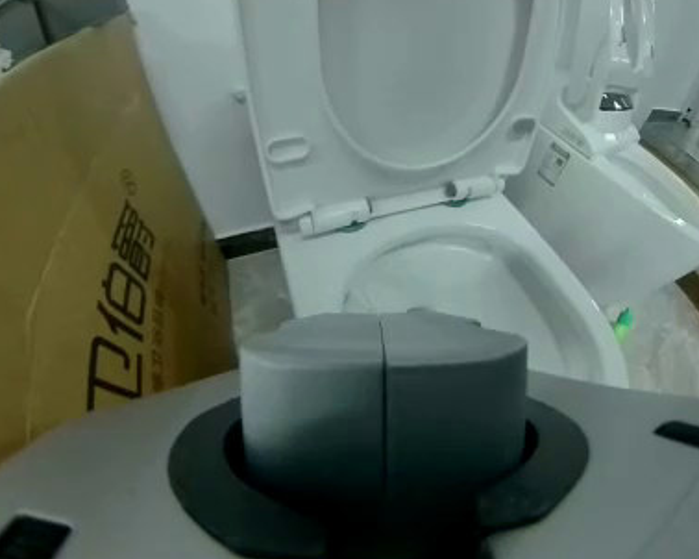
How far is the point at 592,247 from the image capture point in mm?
564

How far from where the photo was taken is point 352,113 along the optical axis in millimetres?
232

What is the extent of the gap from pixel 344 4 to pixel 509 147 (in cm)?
27.9

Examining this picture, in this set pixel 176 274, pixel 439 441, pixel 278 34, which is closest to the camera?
pixel 439 441

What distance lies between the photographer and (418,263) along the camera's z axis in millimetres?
428

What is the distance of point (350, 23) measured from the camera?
0.554 feet

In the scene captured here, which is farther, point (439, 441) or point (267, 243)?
point (267, 243)

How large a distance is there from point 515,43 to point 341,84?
0.695 feet

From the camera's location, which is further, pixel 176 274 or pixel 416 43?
pixel 176 274

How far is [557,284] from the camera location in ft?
1.03

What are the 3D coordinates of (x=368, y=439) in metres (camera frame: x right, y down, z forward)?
(0.004, 0.038, 0.065)

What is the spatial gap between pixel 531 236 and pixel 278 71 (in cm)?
38.7

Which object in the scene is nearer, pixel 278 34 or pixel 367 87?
pixel 278 34

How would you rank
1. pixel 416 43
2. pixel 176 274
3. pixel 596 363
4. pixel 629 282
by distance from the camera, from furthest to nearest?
1. pixel 629 282
2. pixel 176 274
3. pixel 596 363
4. pixel 416 43

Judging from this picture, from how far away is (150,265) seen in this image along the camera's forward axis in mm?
336

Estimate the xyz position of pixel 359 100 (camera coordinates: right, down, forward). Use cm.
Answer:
(0.7, -16.6, 22.6)

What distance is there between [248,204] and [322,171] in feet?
1.52

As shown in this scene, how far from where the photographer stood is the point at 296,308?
0.987 feet

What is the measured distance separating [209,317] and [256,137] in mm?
418

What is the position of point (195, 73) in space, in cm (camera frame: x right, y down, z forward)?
(-28.5, -34.4, 37.5)

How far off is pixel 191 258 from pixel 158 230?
0.13m

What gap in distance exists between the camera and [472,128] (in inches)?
11.07

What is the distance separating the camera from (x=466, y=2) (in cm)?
16.9
